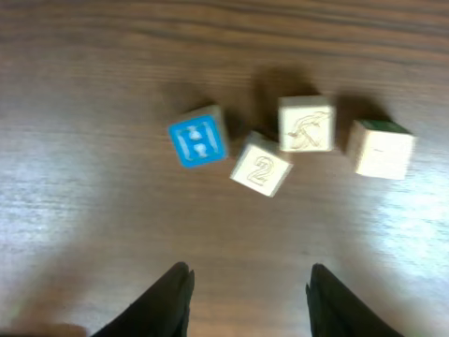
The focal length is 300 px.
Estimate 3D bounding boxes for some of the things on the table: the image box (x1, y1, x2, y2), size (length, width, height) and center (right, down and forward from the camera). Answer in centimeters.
1. wooden alphabet block: [279, 95, 336, 152]; [3.4, 3.2, 3.0]; [5.3, -3.2, 19.9] cm
2. wooden alphabet block: [168, 105, 228, 168]; [3.3, 3.3, 3.6]; [-1.4, -2.4, 20.9] cm
3. wooden alphabet block: [348, 120, 415, 180]; [3.3, 3.3, 3.1]; [10.4, -1.6, 19.9] cm
4. wooden alphabet block: [231, 132, 293, 197]; [3.5, 3.5, 2.2]; [2.7, -0.5, 21.9] cm

